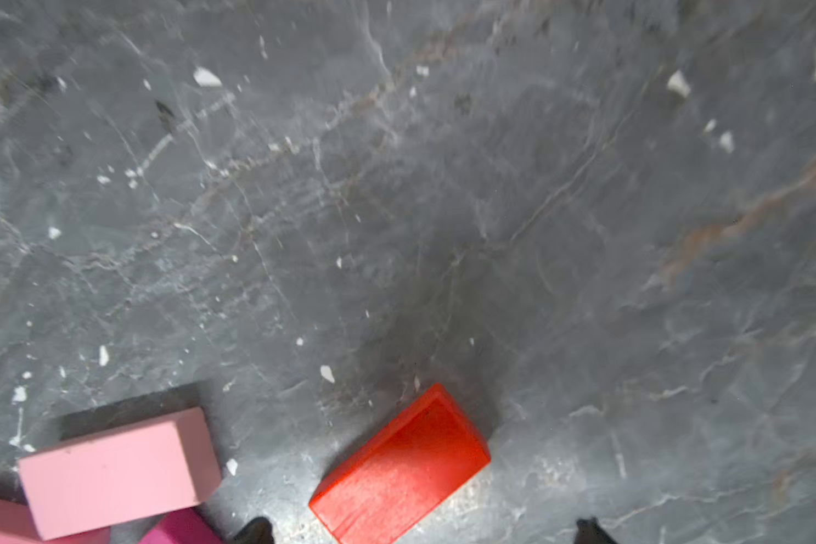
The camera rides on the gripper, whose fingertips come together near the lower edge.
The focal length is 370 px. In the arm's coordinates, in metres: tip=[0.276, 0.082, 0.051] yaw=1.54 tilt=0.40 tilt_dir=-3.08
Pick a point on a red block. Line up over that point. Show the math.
Red block: at (427, 452)
Spot straight below the gripper: (434, 486)
Gap right in the image ≈ -0.002 m
Gap up in the image ≈ 0.010 m
Image right, in the arm's axes = (cos(yaw), sin(yaw)) = (cos(1.54), sin(1.54)) = (0.031, 1.000)
Image up, in the arm's axes = (-sin(yaw), cos(yaw)) = (-1.000, 0.031)
Move = gap right × image right + gap up × image up = -0.002 × (0.031, 1.000) + 0.010 × (-1.000, 0.031) = (-0.010, -0.002) m
New position = tip + move = (0.276, 0.082) + (-0.010, -0.002) = (0.266, 0.080) m
Distance to move = √((-0.010)² + (-0.002)²) = 0.010 m
Lined up before moving (within 0.02 m)? 0.010 < 0.02, so yes
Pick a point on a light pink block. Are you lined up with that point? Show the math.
Light pink block: at (142, 470)
Spot straight below the gripper: (434, 486)
Gap right in the image ≈ -0.101 m
Gap up in the image ≈ 0.002 m
Image right, in the arm's axes = (cos(yaw), sin(yaw)) = (cos(1.54), sin(1.54)) = (0.031, 1.000)
Image up, in the arm's axes = (-sin(yaw), cos(yaw)) = (-1.000, 0.031)
Move = gap right × image right + gap up × image up = -0.101 × (0.031, 1.000) + 0.002 × (-1.000, 0.031) = (-0.005, -0.101) m
New position = tip + move = (0.276, 0.082) + (-0.005, -0.101) = (0.271, -0.019) m
Distance to move = √((-0.005)² + (-0.101)²) = 0.101 m
Lined up (within 0.02 m)? 0.101 ≥ 0.02, so no
